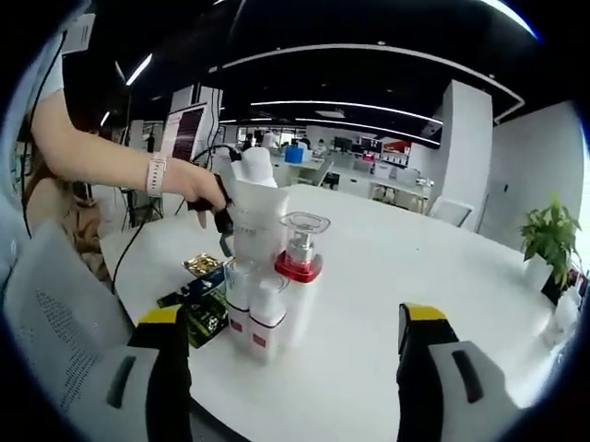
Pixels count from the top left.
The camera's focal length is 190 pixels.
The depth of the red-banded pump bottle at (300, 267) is 6.2 inches.
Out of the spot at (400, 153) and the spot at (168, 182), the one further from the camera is the spot at (400, 153).
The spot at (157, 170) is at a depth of 7.8 inches.
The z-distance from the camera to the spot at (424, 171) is 162.0 inches.
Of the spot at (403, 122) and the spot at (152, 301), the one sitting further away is the spot at (403, 122).
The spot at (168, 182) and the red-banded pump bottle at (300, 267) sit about 7.9 inches from each other.
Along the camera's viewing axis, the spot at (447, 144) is 71.7 inches out.
